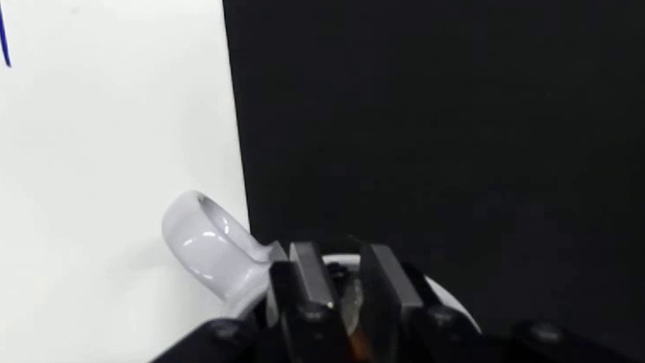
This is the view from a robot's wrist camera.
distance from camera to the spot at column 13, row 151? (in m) I'd say 0.266 m.
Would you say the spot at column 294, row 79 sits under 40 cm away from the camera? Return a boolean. True
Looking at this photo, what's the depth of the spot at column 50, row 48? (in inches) That's 10.5 in.
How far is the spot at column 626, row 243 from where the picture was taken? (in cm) Around 29.4 cm.
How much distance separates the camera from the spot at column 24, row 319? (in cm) I'd say 26.7 cm.
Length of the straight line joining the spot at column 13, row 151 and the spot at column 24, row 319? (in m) Around 0.080 m.
